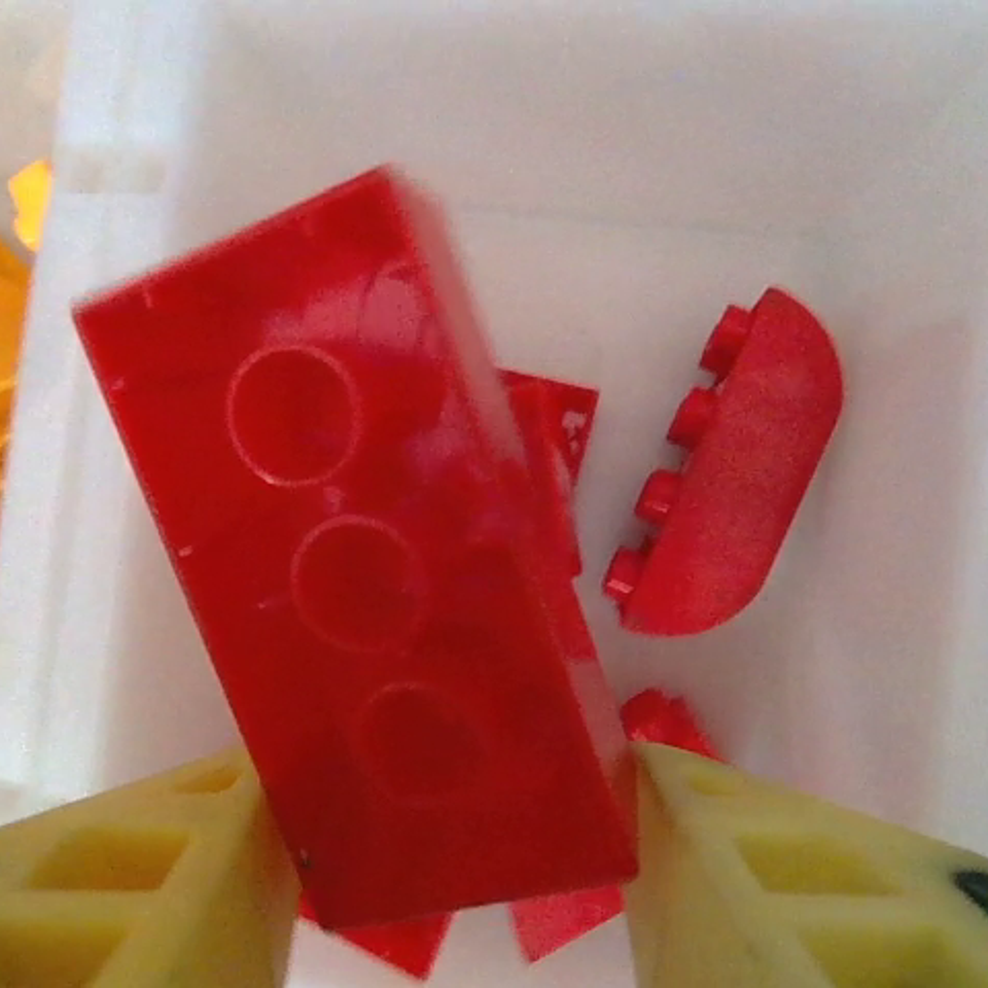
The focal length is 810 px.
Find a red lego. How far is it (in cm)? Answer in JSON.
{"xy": [297, 375], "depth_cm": 6.9}
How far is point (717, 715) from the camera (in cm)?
16.4
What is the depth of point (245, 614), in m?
0.075
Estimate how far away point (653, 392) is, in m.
0.167
